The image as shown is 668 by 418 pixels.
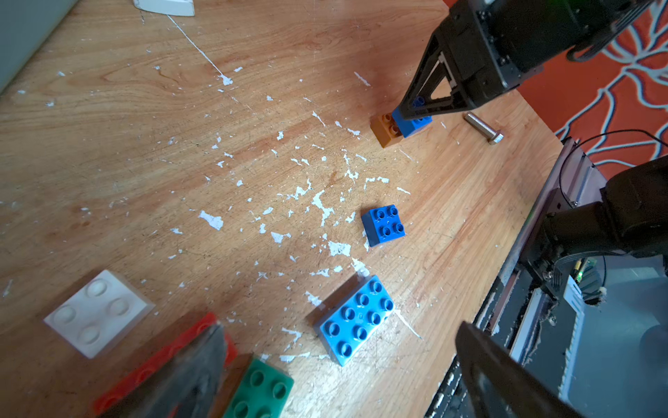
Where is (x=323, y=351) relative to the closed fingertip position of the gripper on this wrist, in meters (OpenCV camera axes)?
(-0.012, 0.061, 0.091)

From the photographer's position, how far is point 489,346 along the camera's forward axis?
7.7 centimetres

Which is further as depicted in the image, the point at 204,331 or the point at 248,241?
the point at 248,241

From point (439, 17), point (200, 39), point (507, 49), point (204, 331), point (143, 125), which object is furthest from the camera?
point (439, 17)

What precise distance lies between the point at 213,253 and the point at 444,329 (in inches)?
8.87

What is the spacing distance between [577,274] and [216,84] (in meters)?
0.54

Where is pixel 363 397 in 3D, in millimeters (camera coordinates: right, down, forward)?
(21, 145, 186)

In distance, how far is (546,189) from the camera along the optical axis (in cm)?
40.5

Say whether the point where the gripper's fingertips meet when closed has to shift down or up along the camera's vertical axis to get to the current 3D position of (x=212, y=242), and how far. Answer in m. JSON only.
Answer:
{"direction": "up", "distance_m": 0.021}

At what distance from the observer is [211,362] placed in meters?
0.09

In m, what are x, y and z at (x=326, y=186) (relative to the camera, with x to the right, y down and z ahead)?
(-0.011, -0.016, 0.242)

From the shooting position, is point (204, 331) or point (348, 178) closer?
point (204, 331)

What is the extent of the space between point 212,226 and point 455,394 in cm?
25.8

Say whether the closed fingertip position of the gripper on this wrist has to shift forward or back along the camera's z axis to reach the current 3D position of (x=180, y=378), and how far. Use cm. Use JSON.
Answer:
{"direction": "back", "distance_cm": 2.5}

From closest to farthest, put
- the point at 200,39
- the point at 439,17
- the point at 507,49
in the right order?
1. the point at 507,49
2. the point at 200,39
3. the point at 439,17

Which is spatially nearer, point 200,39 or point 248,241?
point 248,241

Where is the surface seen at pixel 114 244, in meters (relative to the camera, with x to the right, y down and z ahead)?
(-0.155, 0.027, 0.161)

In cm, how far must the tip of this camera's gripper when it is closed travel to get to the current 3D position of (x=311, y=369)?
11.1

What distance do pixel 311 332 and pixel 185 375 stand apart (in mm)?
128

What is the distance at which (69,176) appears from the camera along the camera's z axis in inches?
6.49

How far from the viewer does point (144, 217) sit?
0.17 m

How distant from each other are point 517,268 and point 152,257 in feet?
1.30

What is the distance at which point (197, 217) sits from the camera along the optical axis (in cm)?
18.6

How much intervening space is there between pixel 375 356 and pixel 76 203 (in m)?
0.25

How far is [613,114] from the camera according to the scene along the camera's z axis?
47.9 centimetres

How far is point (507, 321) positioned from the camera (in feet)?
0.88

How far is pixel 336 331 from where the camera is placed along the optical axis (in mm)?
175
